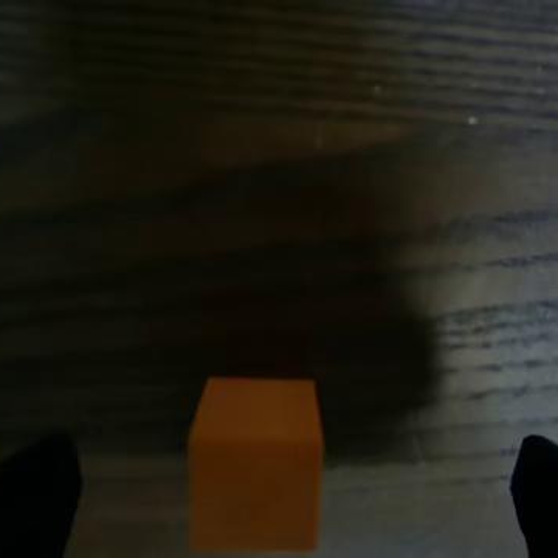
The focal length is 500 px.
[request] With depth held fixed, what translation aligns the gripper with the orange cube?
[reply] 6 mm to the left, 4 mm up.
